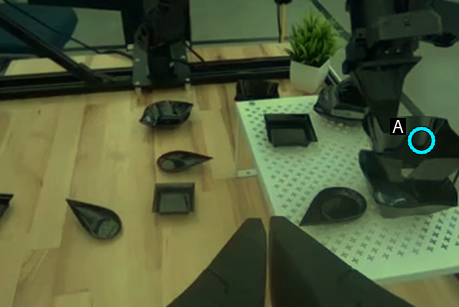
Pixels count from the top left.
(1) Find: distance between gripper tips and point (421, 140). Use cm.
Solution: approximately 34.1 cm
